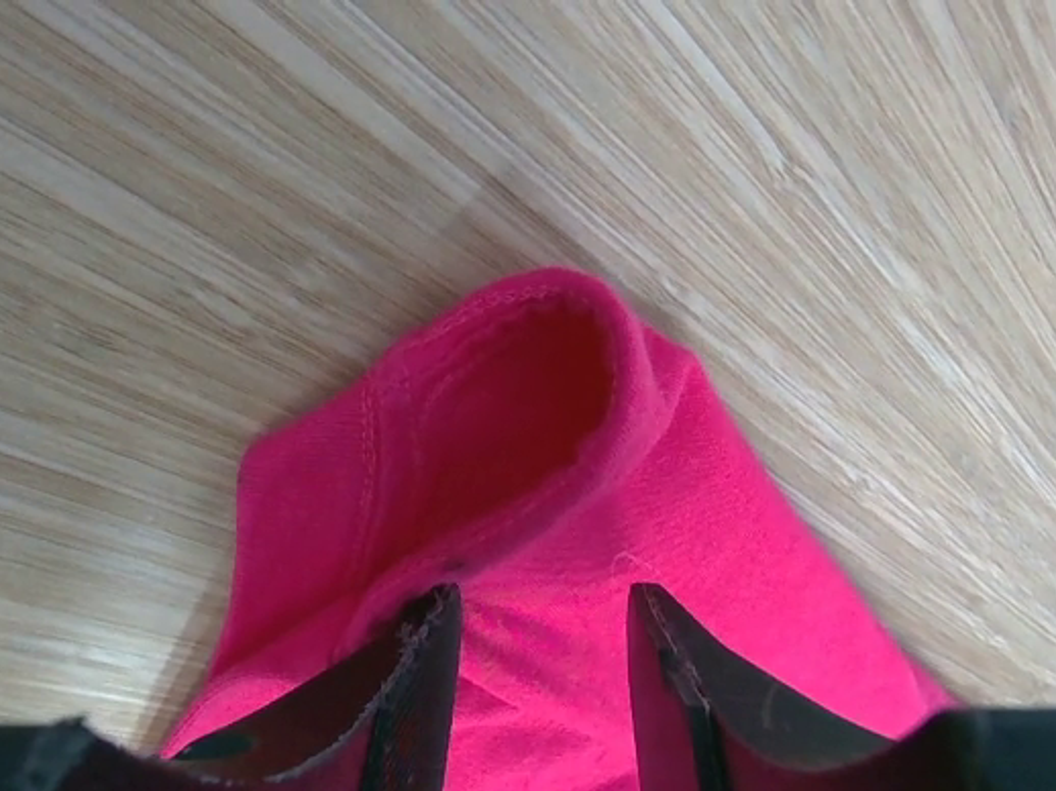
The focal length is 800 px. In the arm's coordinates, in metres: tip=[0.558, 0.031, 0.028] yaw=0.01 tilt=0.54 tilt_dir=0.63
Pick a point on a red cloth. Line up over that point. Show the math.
Red cloth: at (537, 453)
Where the gripper would land: (534, 575)
Gap right in the picture ≈ -0.001 m
Gap up in the picture ≈ 0.028 m
Picture right, in the arm's axes = (cos(yaw), sin(yaw)) = (cos(0.01), sin(0.01)) = (1.000, 0.010)
Picture up, in the arm's axes = (-sin(yaw), cos(yaw)) = (-0.010, 1.000)
Move = gap right × picture right + gap up × picture up = -0.001 × (1.000, 0.010) + 0.028 × (-0.010, 1.000) = (-0.001, 0.028) m
Target = tip + move = (0.558, 0.031) + (-0.001, 0.028) = (0.557, 0.059) m
Distance to move = √((-0.001)² + 0.028²) = 0.028 m
Lined up already (within 0.02 m)? 0.028 ≥ 0.02, so no
